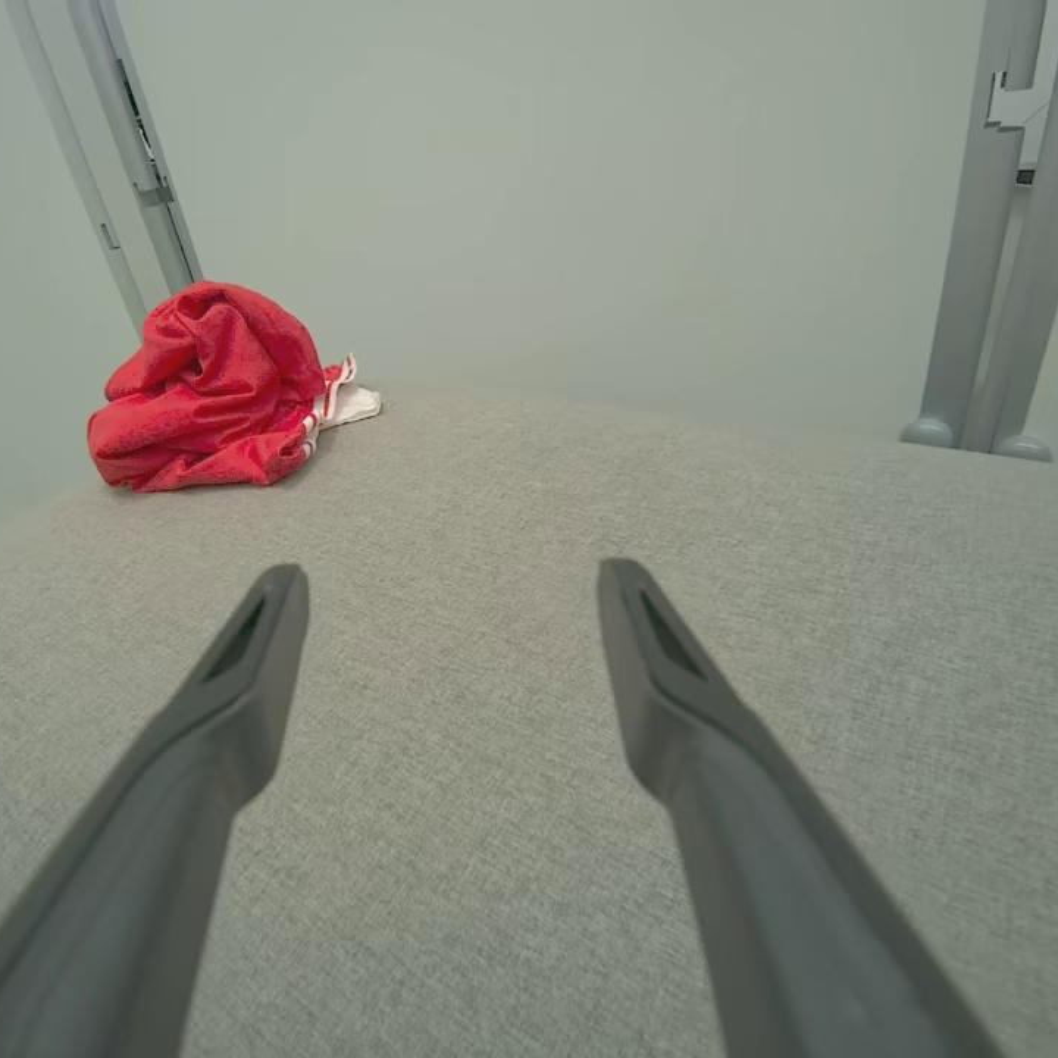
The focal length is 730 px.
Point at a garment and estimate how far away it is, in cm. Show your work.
Pixel: (227, 391)
Opposite edges: (102, 473), (307, 331)
Size in the image = √((307 − 102)² + (473 − 331)²) = 249 px
Physical size ≈ 16.2 cm
Distance from the camera = focal length × physical size / size in the image = 730 × 16.2 / 249 = 47.5 cm
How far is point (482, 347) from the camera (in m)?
0.893
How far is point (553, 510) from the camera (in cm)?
35.2
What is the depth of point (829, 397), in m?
0.674
